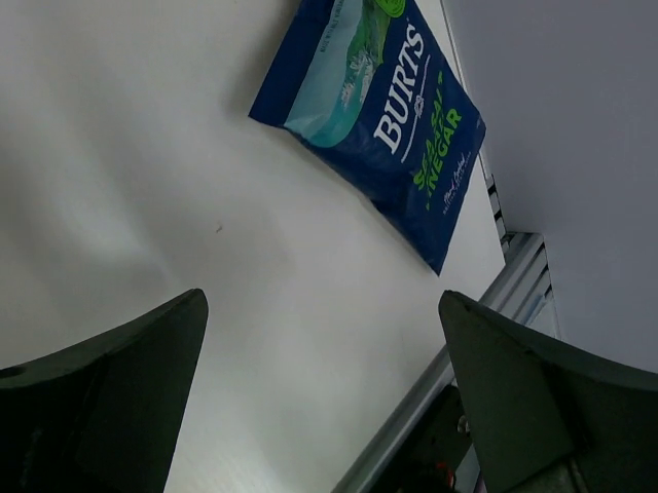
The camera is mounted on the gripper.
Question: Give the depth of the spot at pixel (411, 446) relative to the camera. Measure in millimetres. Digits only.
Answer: 300

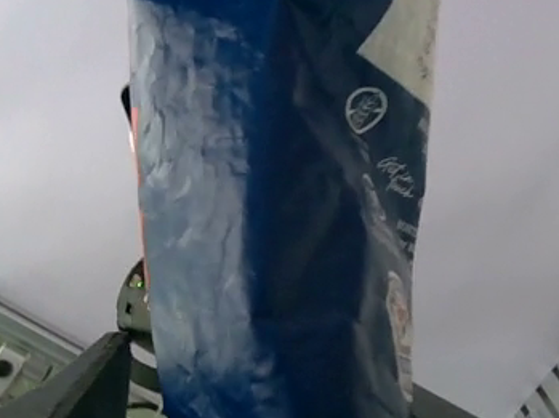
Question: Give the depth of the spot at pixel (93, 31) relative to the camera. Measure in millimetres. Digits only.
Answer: 689

